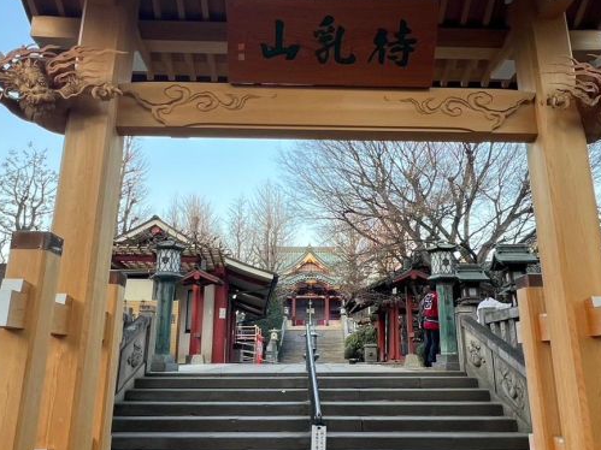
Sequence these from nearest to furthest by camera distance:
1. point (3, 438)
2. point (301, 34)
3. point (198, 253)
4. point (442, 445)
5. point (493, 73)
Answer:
point (3, 438) → point (301, 34) → point (493, 73) → point (442, 445) → point (198, 253)

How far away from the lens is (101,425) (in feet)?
10.6

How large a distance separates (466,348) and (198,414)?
4475 millimetres

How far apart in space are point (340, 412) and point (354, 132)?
15.3ft

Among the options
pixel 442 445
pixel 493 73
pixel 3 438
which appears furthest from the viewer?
pixel 442 445

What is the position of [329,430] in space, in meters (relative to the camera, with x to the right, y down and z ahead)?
(0.38, 2.69, 6.14)

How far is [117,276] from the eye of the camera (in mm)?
3468

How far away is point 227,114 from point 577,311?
8.29 feet

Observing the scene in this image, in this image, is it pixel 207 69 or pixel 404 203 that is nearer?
pixel 207 69

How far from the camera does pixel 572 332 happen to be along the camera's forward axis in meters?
2.81

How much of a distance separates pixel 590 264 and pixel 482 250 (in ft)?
44.8

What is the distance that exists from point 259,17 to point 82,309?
2.20 metres

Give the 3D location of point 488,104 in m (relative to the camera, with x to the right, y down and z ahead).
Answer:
(1.28, -0.82, 3.15)

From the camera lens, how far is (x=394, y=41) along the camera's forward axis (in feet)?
10.6

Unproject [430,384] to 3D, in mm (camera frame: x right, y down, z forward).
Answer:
(2054, 2516, 7364)

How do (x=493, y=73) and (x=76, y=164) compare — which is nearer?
(x=76, y=164)

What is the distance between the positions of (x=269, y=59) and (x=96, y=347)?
2168mm

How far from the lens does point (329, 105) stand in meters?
3.16

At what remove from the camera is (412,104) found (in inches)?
124

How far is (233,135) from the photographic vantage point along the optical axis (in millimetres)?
3221

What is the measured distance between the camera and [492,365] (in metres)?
6.94

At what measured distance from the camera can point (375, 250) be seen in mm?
18385

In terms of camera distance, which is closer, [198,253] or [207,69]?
[207,69]
